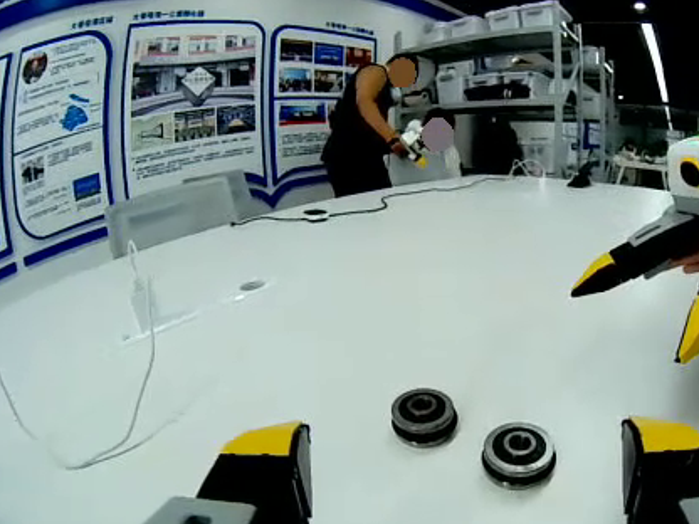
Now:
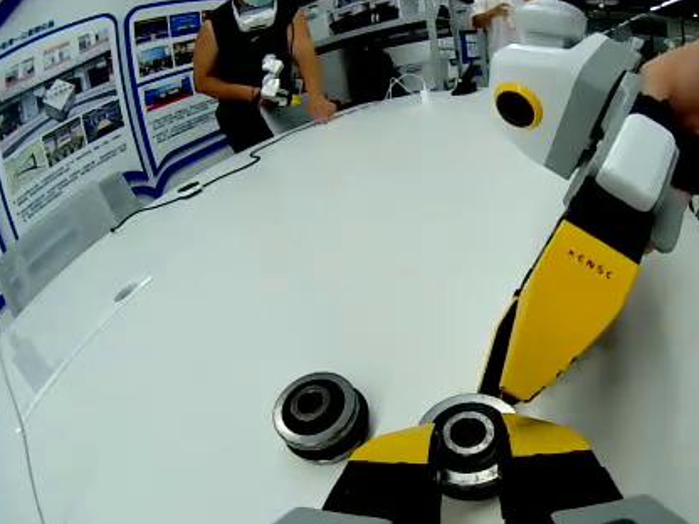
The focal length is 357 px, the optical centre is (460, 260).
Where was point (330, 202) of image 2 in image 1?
[449, 268]
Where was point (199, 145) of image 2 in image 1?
[320, 170]
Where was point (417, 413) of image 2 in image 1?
[488, 431]
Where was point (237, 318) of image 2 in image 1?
[363, 337]
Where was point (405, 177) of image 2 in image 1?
[514, 262]
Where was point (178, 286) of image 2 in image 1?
[308, 297]
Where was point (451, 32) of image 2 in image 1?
[576, 118]
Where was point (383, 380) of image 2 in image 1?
[470, 402]
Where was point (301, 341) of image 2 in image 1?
[415, 367]
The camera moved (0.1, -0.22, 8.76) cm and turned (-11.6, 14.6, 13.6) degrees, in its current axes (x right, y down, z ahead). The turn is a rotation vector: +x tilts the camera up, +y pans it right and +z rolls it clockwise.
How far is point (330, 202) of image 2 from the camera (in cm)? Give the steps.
In image 1: (449, 268)
Lens distortion: too large to triangulate
Depth ~ 40.0 cm
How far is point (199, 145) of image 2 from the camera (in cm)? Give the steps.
In image 1: (320, 170)
Lens distortion: too large to triangulate
Depth ~ 174.5 cm
